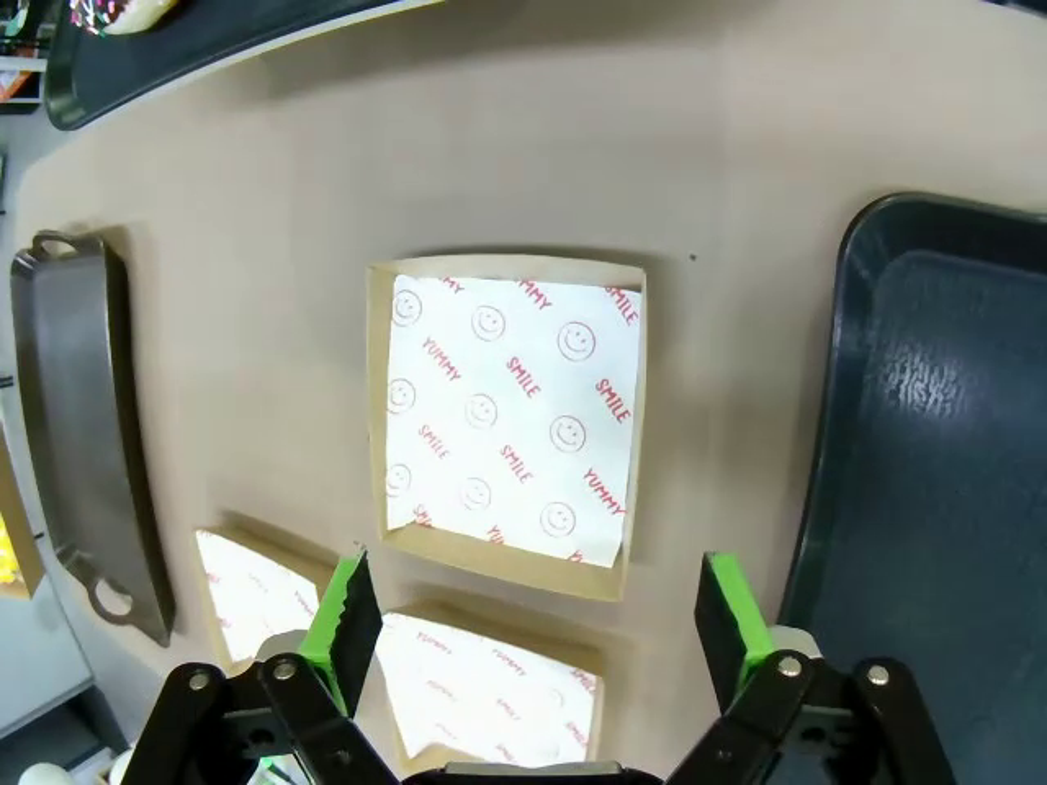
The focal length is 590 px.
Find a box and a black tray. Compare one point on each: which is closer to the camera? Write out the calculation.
Box: pixel (591, 581), depth ≈ 26.4 cm
Black tray: pixel (921, 556), depth ≈ 21.5 cm
Compare the depths: 21.5 < 26.4
Answer: black tray
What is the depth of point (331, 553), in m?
0.364
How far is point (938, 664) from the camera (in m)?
0.219
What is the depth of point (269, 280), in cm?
33.5
